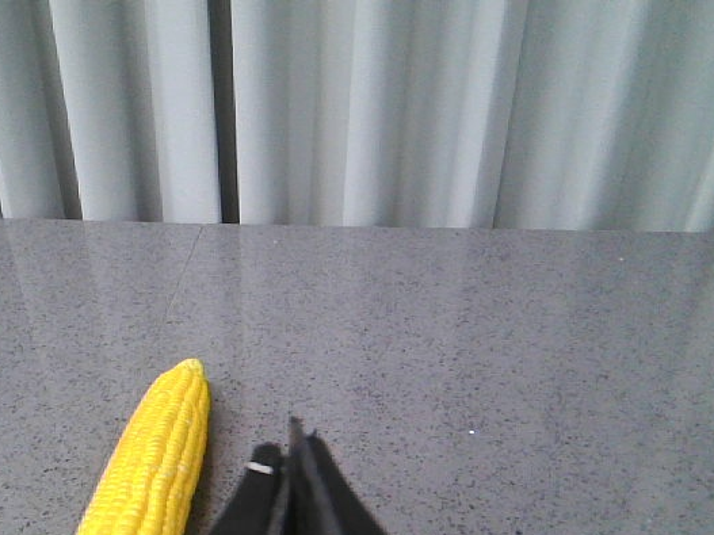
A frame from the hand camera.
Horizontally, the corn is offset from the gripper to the left.
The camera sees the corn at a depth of 29.9 cm.
